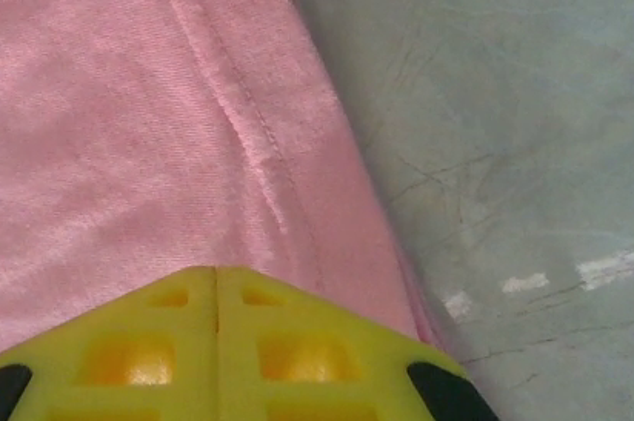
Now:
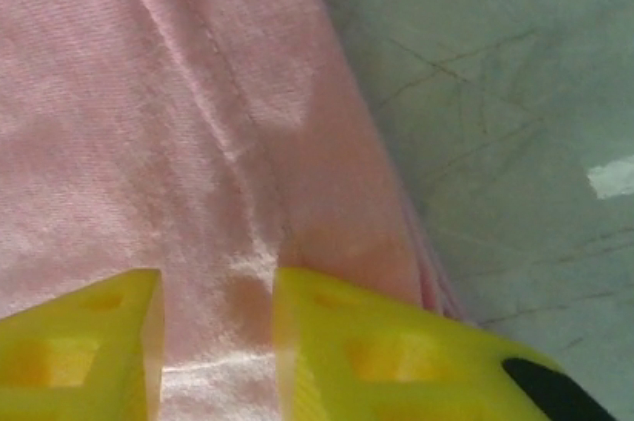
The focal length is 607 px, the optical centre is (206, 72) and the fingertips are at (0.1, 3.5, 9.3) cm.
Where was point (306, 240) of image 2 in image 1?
[333, 293]
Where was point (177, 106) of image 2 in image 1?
[249, 195]
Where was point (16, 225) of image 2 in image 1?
[119, 282]
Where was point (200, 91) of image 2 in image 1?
[267, 185]
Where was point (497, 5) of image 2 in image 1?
[466, 138]
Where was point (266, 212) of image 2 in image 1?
[306, 273]
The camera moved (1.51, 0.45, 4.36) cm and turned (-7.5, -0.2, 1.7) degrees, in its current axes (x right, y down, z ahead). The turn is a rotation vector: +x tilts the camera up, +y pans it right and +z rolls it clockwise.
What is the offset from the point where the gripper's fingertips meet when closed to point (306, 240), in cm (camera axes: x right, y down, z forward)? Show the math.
In image 1: (333, 293)
Lens distortion: small
Corrected for the turn = (333, 293) rotated by (7.5, 0.2, -1.7) degrees = (336, 203)
Parallax in y = 203 - 240 = -37 px
Pixels from centre = 203 - 72 = 131 px
Depth = (focal length * move down - pixels from centre * move ahead) / parallax = (607 * 0.45 - 131 * 4.36) / (-37) = (273.15 - 571.16) / (-37) = -298.01 / (-37) = 8.1 cm
Right of the camera = (x - centre x) * depth / focal length = (306 - 206) * 8.1 / 607 = 1.3 cm
Down from the camera = (y - centre y) * depth / focal length = (240 - 72) * 8.1 / 607 = 2.2 cm
Offset = (right, down, depth) - fingertips = (1.3, 2.2, 8.1) - (0.1, 3.5, 9.3) = (1.2, -1.3, -1.2) cm
Between the fingers? maybe
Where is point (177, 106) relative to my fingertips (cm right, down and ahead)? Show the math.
In image 1: (249, 195)
Lens distortion: small
Corrected for the turn = (249, 195) rotated by (7.5, 0.2, -1.7) degrees = (253, 113)
Parallax in x = 253 - 177 = 76 px
Pixels from centre = 253 - 206 = 47 px
Depth = (focal length * move right - pixels from centre * move ahead) / parallax = (607 * 1.51 - 47 * 4.36) / 76 = (916.57 - 204.92) / 76 = 711.65 / 76 = 9.4 cm
Right of the camera = (x - centre x) * depth / focal length = (177 - 206) * 9.4 / 607 = -0.4 cm
Down from the camera = (y - centre y) * depth / focal length = (106 - 72) * 9.4 / 607 = 0.5 cm
Offset = (right, down, depth) - fingertips = (-0.4, 0.5, 9.4) - (0.1, 3.5, 9.3) = (-0.5, -3.0, 0.1) cm
Between the fingers? no
